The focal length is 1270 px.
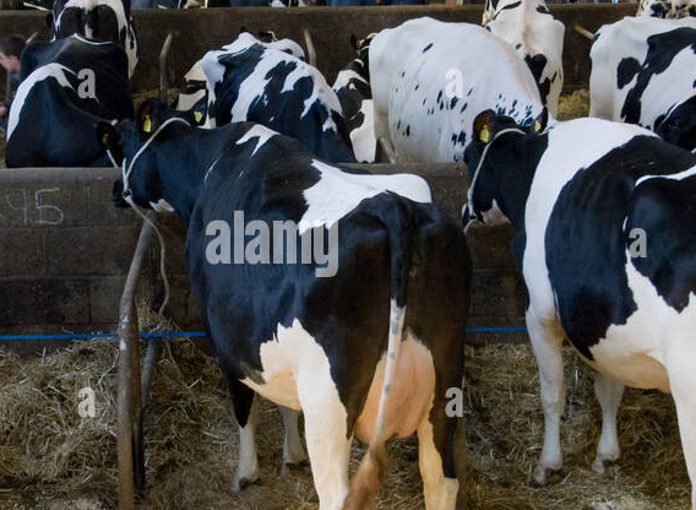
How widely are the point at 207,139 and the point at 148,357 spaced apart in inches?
43.3

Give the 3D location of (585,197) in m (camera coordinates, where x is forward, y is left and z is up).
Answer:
(5.43, -0.99, 0.24)

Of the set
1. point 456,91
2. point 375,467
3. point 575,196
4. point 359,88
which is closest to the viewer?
point 375,467

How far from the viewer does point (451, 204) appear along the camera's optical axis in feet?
22.1

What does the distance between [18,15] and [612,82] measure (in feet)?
18.1

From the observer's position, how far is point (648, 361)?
5.05m

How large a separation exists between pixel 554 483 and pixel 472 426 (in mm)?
602

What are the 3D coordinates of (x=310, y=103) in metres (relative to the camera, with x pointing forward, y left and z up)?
(8.09, 0.24, 0.96)

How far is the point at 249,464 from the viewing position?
5838mm

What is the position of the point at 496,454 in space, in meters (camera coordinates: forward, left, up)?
(6.16, -0.72, -0.96)

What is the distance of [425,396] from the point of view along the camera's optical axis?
476 cm

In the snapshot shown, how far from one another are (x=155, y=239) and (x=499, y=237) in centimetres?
177

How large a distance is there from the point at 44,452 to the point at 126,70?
4577 mm

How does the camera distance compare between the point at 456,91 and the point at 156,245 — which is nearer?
the point at 156,245

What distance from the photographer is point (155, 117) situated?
20.5 feet

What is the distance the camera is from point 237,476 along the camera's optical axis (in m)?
5.86

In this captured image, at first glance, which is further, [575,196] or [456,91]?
[456,91]

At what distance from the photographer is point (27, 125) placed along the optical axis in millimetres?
8409

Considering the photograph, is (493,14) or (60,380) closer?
(60,380)

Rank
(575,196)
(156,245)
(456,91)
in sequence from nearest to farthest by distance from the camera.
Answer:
(575,196), (156,245), (456,91)

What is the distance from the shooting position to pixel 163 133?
611cm

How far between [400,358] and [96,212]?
2511 millimetres

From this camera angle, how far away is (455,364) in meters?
4.78
